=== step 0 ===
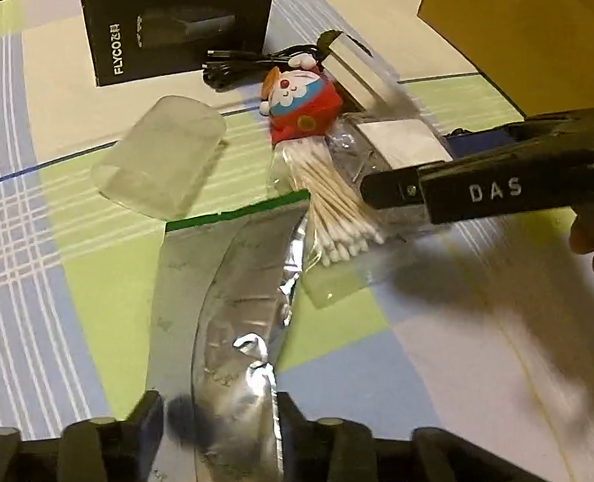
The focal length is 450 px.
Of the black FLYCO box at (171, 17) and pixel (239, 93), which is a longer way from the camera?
My answer is pixel (239, 93).

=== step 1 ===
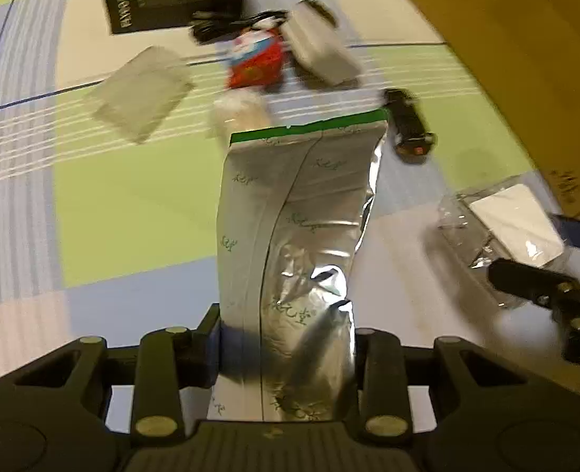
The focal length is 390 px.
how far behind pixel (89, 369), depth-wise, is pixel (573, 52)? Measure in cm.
Roughly 16.1 cm farther from the camera.

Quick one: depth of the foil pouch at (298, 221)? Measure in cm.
Roughly 11.6 cm from the viewpoint.

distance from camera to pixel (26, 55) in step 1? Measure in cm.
The depth is 27.7 cm.

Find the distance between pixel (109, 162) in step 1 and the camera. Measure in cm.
It's roughly 25.7 cm from the lens.

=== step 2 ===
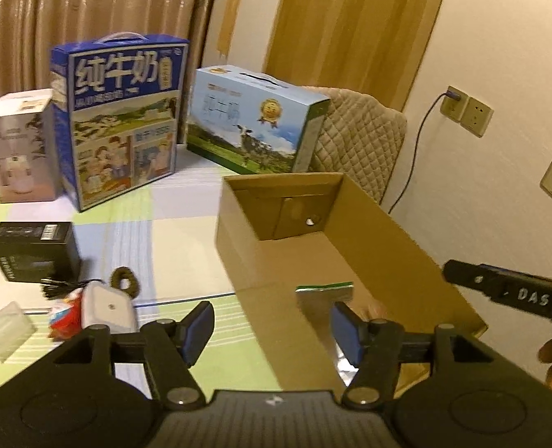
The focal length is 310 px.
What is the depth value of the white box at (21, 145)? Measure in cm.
The camera is 36.9 cm from the white box at (21, 145).

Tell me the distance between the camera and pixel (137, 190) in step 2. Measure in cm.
Depth: 54.5 cm.

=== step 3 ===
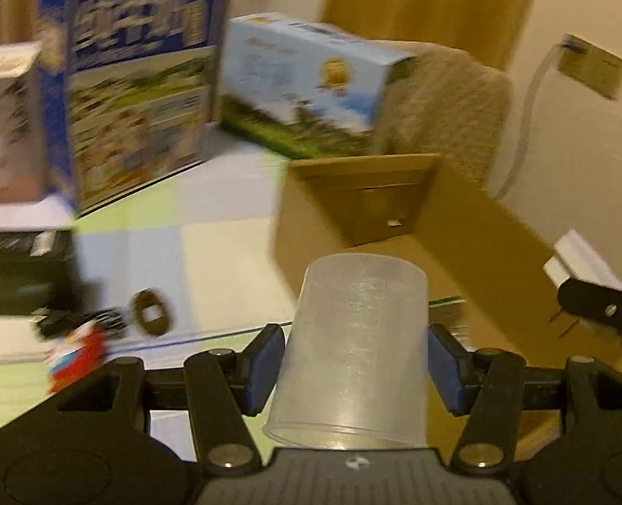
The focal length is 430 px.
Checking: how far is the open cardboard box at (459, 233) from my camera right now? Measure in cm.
Somewhere near 49.8 cm.

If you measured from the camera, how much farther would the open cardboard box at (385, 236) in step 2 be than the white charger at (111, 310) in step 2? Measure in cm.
It's 12.7 cm farther away.

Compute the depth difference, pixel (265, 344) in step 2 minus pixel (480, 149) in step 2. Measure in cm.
Roughly -33.9 cm.

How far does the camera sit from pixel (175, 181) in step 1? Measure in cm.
Roughly 26.0 cm.

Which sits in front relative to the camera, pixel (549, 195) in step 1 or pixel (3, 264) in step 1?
Pixel (3, 264) in step 1 is nearer.

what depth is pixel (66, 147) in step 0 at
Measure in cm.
Somewhere near 25.6 cm.

